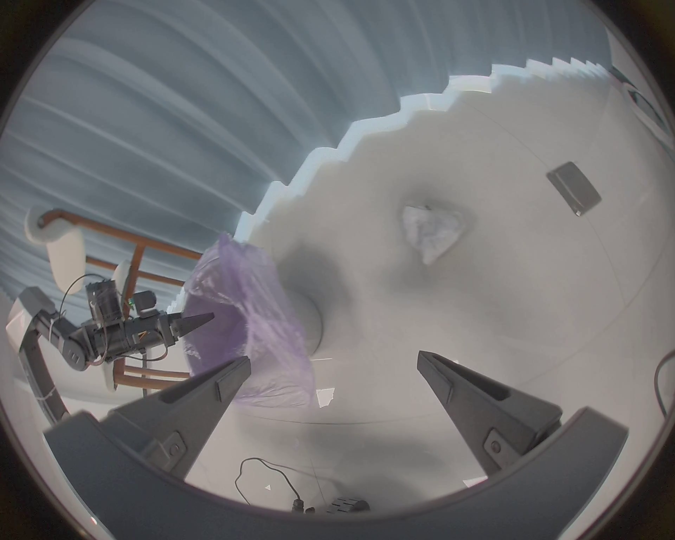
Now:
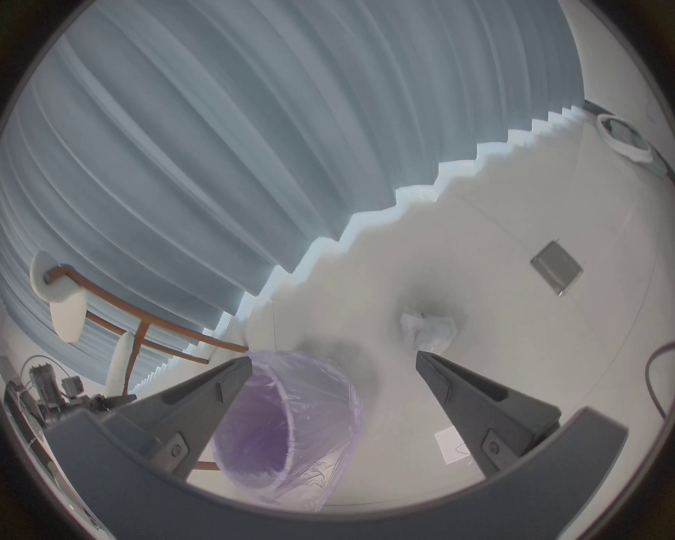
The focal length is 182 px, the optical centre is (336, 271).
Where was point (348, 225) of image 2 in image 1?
[348, 131]
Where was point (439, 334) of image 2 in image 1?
[445, 226]
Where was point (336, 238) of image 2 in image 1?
[335, 145]
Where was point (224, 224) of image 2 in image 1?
[215, 138]
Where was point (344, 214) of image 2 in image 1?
[344, 120]
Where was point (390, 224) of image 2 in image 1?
[395, 130]
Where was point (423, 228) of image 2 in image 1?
[430, 133]
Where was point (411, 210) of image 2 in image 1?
[418, 116]
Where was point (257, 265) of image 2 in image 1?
[252, 181]
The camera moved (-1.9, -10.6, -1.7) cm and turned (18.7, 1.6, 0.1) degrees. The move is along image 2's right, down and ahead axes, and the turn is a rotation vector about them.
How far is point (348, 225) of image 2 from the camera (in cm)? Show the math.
Same point in image 1: (348, 131)
Lens distortion: too large to triangulate
Depth ≈ 69.5 cm
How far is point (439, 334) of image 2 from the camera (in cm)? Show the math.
Same point in image 1: (445, 226)
Lens distortion: too large to triangulate
Depth ≈ 31.4 cm
